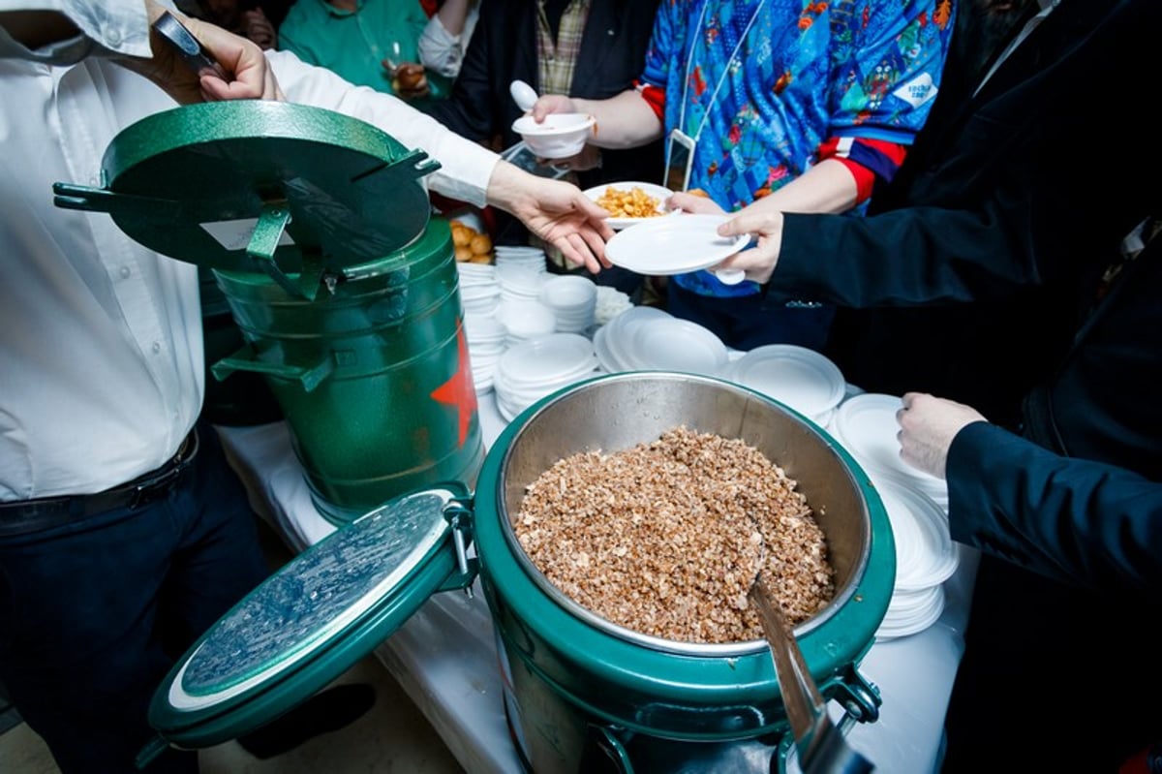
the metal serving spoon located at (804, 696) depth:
20 in
